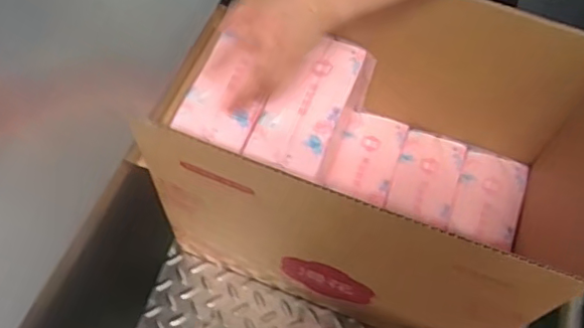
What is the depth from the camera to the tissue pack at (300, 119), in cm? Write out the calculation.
Edges: (347, 42), (278, 169)
Real size across the line of sight ≈ 18.7 cm
Size in the image = √((347 - 278)² + (169 - 42)²) = 145 px
Focal length ≈ 590 px
Depth = focal length · real size / size in the image = 590 · 18.7 / 145 = 76.1 cm
